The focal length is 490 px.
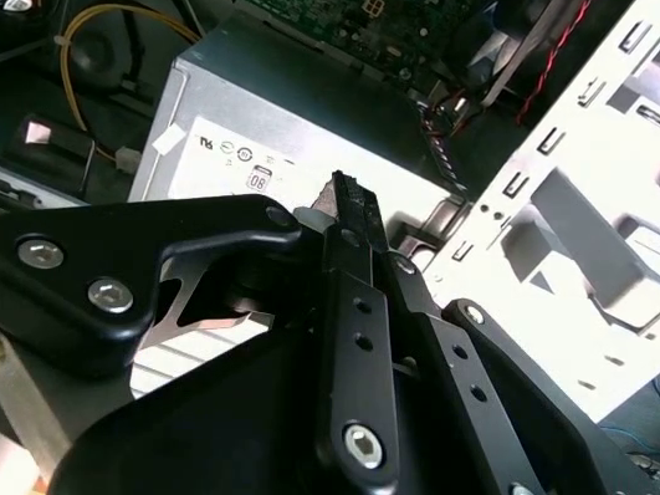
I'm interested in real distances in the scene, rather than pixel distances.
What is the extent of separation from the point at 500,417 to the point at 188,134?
172mm

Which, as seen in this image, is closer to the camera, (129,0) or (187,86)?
(187,86)

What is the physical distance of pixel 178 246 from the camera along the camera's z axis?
91 millimetres

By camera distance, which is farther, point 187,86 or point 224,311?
point 187,86

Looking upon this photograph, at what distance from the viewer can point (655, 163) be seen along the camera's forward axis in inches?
14.86

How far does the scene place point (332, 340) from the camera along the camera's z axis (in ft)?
0.272

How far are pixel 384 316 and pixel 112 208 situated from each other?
56mm

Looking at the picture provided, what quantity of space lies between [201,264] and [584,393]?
0.542 metres

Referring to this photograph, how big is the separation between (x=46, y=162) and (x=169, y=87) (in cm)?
7.2

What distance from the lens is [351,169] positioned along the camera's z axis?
217 mm

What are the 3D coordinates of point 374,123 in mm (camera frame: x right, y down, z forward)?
(23, -63, 250)

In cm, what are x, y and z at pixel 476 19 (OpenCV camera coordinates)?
(7.6, -11.8, 25.3)

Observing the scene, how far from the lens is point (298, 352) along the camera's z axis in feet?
0.289

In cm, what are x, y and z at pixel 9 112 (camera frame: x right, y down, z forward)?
(-17.5, -7.3, 25.8)

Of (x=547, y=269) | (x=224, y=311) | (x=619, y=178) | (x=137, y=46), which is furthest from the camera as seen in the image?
(x=547, y=269)

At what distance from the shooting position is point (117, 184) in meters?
0.257

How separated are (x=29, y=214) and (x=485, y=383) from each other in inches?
3.33

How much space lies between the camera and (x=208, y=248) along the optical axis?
97 mm

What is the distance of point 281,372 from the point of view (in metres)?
0.082

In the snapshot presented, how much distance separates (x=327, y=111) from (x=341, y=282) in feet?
0.484

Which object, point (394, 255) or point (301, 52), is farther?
point (301, 52)

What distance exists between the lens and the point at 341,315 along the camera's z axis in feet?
0.295

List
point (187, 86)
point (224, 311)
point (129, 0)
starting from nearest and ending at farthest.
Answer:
point (224, 311), point (187, 86), point (129, 0)
